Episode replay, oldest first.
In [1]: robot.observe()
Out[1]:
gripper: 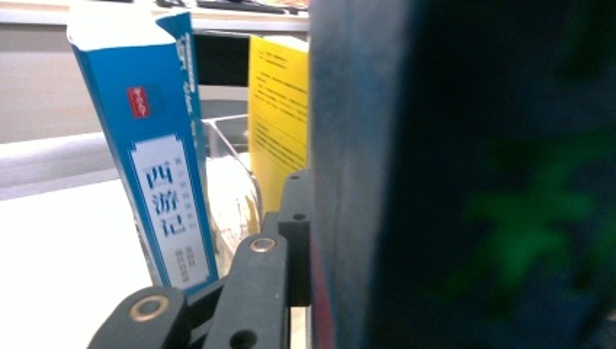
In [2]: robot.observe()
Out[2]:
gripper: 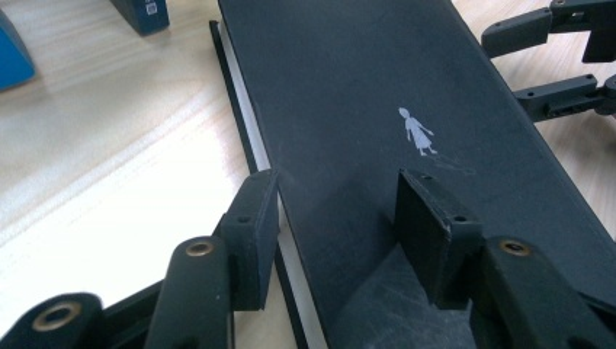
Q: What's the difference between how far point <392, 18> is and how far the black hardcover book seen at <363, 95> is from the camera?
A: Roughly 3 cm farther from the camera.
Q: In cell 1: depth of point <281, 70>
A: 26 cm from the camera.
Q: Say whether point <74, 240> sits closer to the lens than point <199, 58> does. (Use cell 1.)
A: yes
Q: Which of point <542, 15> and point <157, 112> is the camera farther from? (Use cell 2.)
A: point <542, 15>
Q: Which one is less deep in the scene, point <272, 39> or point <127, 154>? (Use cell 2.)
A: Point <127, 154>, by the look of it.
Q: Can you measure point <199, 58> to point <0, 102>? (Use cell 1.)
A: Around 78 cm, point to point.
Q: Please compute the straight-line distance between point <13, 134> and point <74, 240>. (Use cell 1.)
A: About 122 cm, straight-line.
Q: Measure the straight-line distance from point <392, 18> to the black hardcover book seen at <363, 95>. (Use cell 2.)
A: 6 cm
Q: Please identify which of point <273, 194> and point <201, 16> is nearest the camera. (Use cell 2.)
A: Point <273, 194> sits closer.
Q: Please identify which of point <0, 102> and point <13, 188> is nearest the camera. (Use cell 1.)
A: Point <0, 102>, by the look of it.
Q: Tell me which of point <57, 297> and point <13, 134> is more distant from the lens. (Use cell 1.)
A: Point <13, 134> is the more distant one.
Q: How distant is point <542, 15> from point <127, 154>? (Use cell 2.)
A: I'd say 25 cm.
